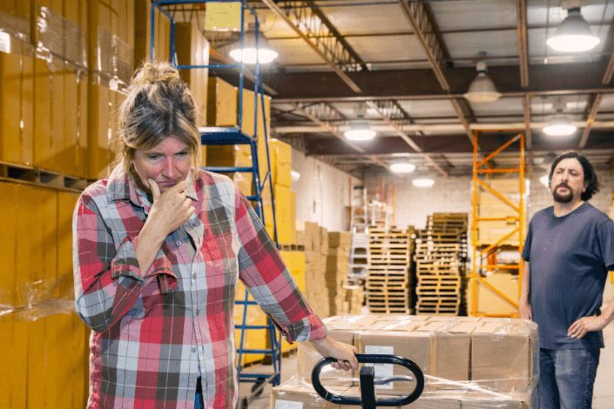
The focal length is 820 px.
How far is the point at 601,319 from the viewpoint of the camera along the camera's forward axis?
3979mm

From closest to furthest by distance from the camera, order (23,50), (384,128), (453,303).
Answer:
(23,50)
(453,303)
(384,128)

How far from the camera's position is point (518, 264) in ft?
62.2

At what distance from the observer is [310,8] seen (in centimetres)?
1262

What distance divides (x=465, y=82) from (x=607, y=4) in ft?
11.7

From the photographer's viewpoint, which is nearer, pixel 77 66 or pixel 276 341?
pixel 77 66

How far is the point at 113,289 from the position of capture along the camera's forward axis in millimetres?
1837

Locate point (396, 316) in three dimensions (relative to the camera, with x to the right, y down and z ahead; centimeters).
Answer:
(46, 58, 420)

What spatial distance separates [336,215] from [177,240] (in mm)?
26838

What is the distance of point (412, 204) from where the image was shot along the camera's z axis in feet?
104

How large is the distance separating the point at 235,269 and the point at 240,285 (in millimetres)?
8189

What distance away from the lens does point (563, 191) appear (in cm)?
427

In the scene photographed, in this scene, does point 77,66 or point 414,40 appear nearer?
point 77,66

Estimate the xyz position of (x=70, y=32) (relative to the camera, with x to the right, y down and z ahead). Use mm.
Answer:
(-1955, -1423, 6827)

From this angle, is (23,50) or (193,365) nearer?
(193,365)

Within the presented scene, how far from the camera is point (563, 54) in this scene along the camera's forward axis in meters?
15.3

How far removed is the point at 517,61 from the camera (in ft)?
51.1

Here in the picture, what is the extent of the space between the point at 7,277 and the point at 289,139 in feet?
59.9

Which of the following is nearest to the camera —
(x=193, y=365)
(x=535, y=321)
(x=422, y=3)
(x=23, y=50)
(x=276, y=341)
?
(x=193, y=365)

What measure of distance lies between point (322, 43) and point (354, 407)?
1066cm

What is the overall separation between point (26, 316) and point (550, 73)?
11197 mm

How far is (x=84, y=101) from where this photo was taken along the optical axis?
7.09m

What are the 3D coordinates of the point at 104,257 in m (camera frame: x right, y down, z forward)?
(-0.48, 0.12, 1.92)
